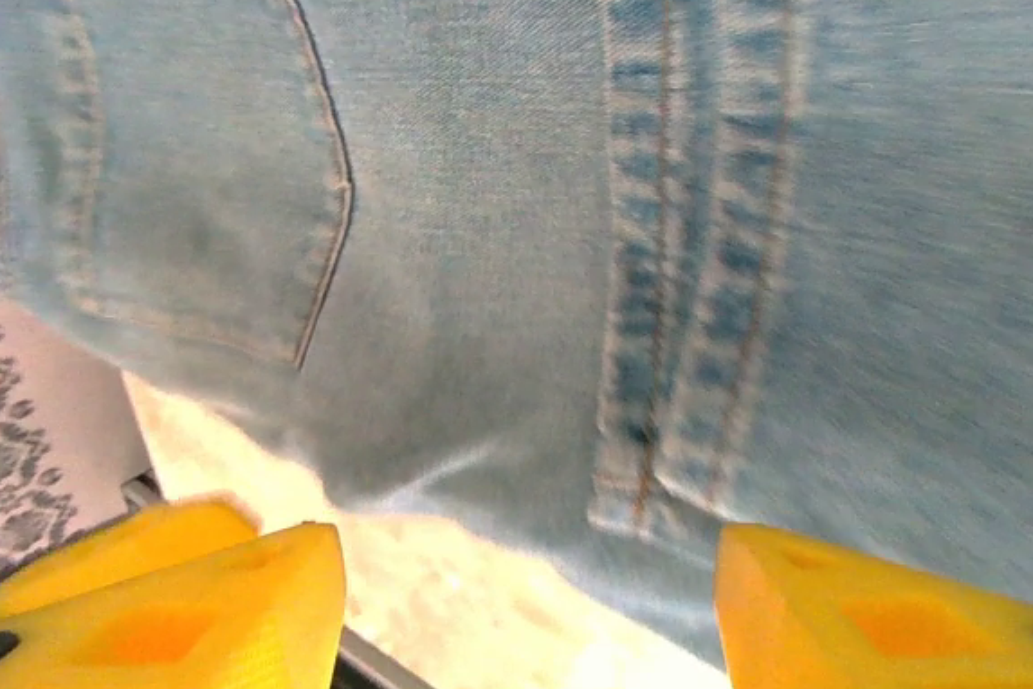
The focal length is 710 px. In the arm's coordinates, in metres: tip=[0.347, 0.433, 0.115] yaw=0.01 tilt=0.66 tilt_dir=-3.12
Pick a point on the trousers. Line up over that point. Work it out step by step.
Trousers: at (471, 123)
Spot straight below the gripper: (762, 322)
Offset right in the picture ≈ -0.080 m
Offset up in the picture ≈ 0.032 m
Picture right, in the arm's axes = (cos(yaw), sin(yaw)) = (cos(0.01), sin(0.01)) = (1.000, 0.010)
Picture up, in the arm's axes = (-sin(yaw), cos(yaw)) = (-0.010, 1.000)
Move = offset right × picture right + offset up × picture up = -0.080 × (1.000, 0.010) + 0.032 × (-0.010, 1.000) = (-0.080, 0.031) m
Target = tip + move = (0.347, 0.433) + (-0.080, 0.031) = (0.267, 0.464) m
Distance to move = √((-0.080)² + 0.031²) = 0.086 m
Lined up already (within 0.02 m)? 0.086 ≥ 0.02, so no
